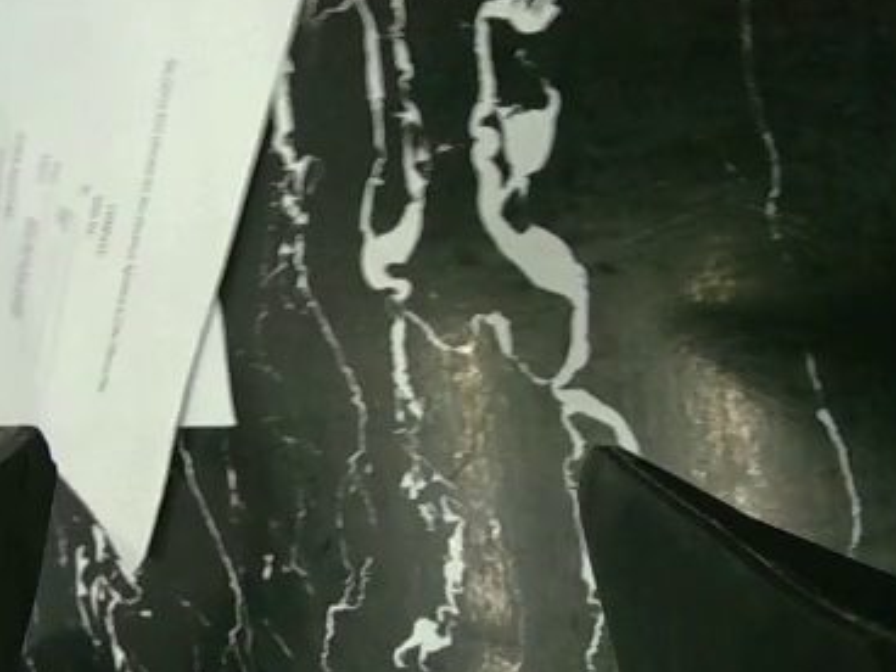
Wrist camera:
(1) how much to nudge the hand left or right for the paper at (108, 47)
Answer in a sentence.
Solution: Measured sideways from the fingers, the position of the paper at (108, 47) is 2.7 inches left.
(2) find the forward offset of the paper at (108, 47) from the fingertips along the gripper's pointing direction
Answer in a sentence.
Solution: The remaining forward travel before the fingers are even with the paper at (108, 47) is 8.0 inches.
